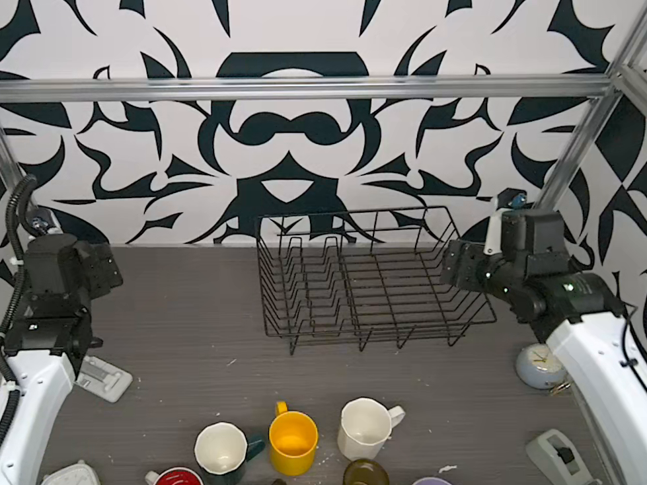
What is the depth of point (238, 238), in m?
1.276
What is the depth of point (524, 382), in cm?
99.0
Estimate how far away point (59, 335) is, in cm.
55.9
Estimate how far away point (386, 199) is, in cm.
117.8
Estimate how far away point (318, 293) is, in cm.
109.7
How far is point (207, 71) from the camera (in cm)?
94.9
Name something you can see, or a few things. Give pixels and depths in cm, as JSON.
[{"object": "cream white mug", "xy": [365, 424], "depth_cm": 88.8}, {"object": "yellow mug", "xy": [293, 438], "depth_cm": 90.2}, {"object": "grey tape dispenser", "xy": [552, 450], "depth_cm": 86.4}, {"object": "olive glass cup", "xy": [367, 482], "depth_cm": 85.9}]
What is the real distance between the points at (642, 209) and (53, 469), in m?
1.120
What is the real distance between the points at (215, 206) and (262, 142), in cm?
19.7
